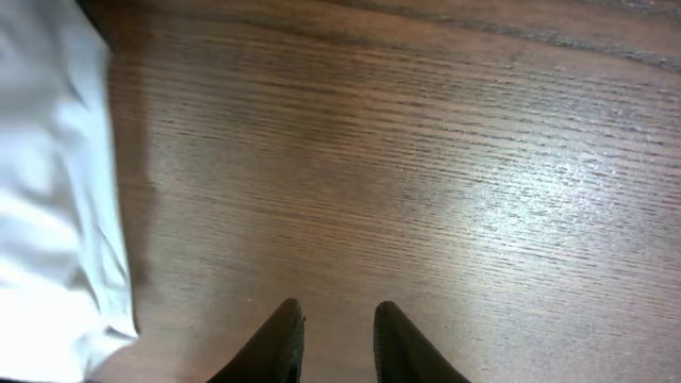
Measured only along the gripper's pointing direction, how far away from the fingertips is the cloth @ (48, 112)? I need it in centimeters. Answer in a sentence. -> Along the tool axis, the cloth @ (48, 112) sits beyond the tool tip by 4.9cm.
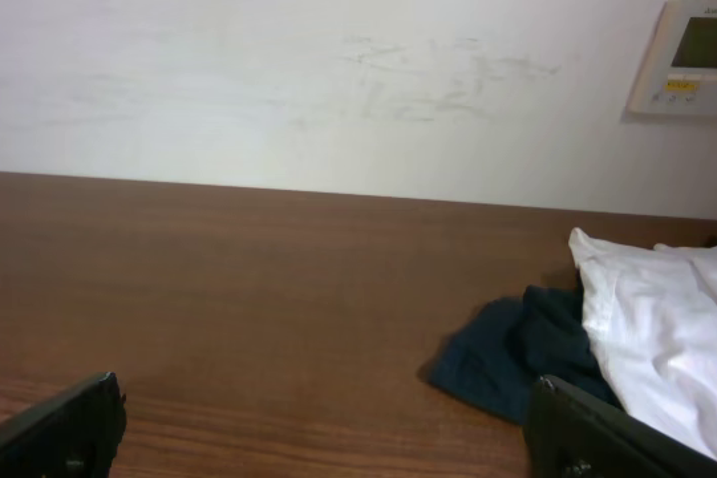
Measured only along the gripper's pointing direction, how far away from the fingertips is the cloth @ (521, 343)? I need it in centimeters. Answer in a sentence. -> Along the tool axis, the cloth @ (521, 343) sits beyond the tool tip by 20.5cm.
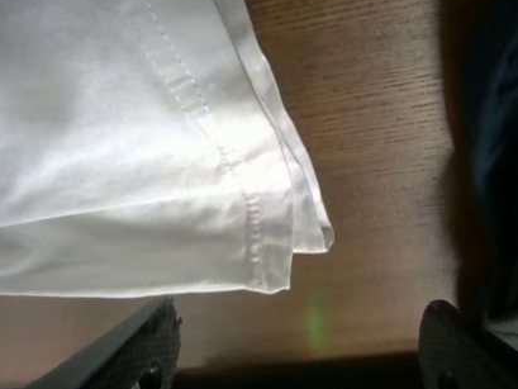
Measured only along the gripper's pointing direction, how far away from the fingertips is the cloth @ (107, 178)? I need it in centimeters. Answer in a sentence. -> Along the tool axis, the cloth @ (107, 178) sits beyond the tool tip by 6.7cm.
